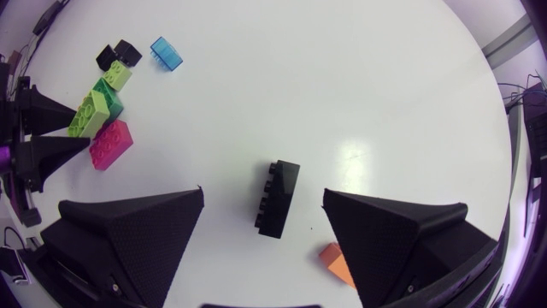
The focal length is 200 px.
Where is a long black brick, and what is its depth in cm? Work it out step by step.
Location: (275, 198)
Endpoints: (267, 235), (286, 161)
Size in the image = sqrt((286 - 267)^2 + (235 - 161)^2) = 76 px
Real size: about 6.2 cm
Distance from the camera = focal length * real size / size in the image = 200 * 6.2 / 76 = 16.3 cm
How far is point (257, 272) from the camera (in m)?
0.168
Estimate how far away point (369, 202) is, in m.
0.071
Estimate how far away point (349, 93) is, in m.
0.196
